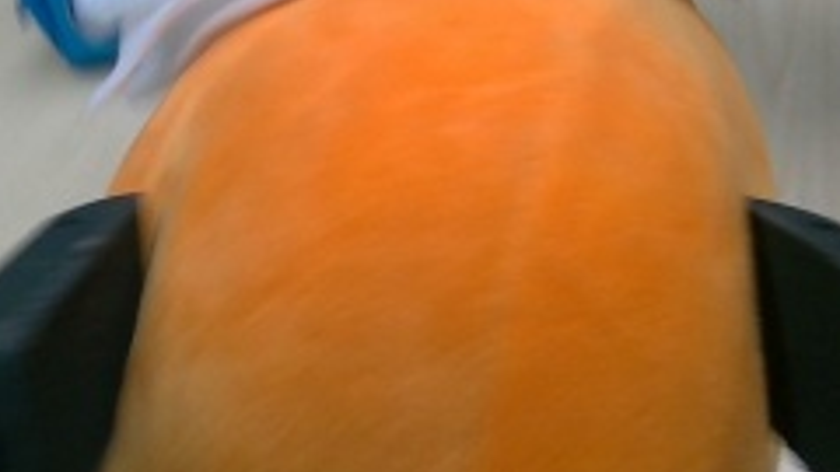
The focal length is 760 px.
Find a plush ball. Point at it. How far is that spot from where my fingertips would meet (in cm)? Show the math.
Where the fingertips would meet: pixel (432, 239), depth ≈ 11.4 cm
Plush ball: pixel (442, 421), depth ≈ 6.1 cm
Ahead = object depth - fingertip depth = 6.1 - 11.4 = -5.3 cm
Right of the fingertips ≈ -0.4 cm
Down from the fingertips ≈ 1.1 cm
Distance = √(ahead² + right² + down²) = √((-5.3)² + (-0.4)² + 1.1²) = 5.4 cm
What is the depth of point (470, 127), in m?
0.07
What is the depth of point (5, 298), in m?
0.06
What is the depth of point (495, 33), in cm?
7.9
